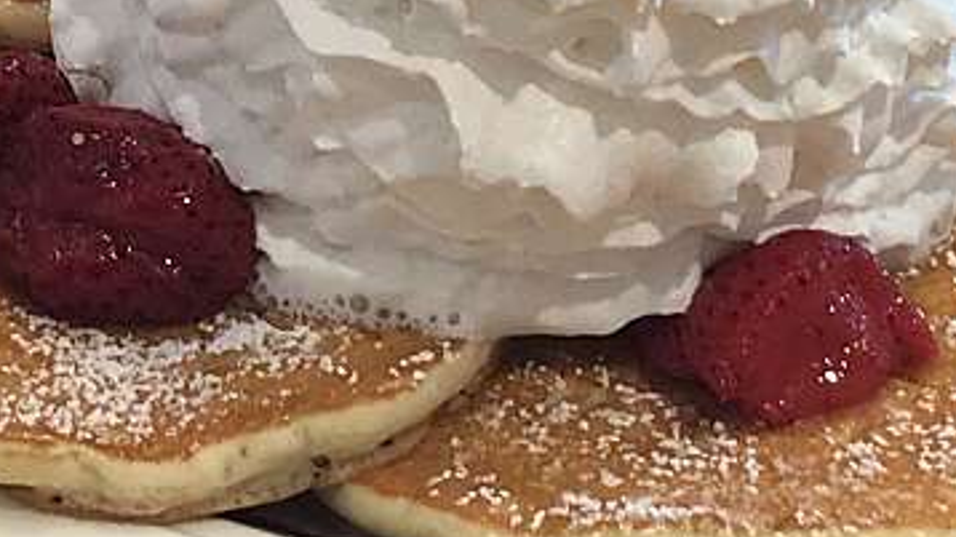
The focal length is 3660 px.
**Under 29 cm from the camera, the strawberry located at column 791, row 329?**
no

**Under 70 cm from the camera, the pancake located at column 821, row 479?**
yes

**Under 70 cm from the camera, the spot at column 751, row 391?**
yes

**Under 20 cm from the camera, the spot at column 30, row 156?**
no

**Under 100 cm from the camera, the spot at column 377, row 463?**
yes

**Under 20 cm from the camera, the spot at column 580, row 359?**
no

